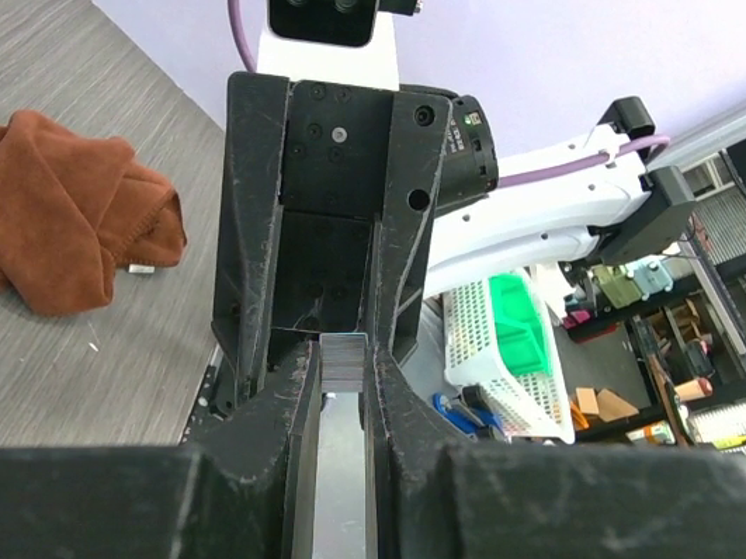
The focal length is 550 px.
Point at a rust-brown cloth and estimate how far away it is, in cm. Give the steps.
Location: (31, 205)
Edge pixels: (32, 111), (50, 314)
Size in the image = √((50 − 32)² + (314 − 111)²) = 204 px
Physical size ≈ 14.4 cm
Depth = focal length × physical size / size in the image = 550 × 14.4 / 204 = 38.8 cm
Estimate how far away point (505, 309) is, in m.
0.963
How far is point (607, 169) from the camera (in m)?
0.374
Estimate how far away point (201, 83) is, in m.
0.673
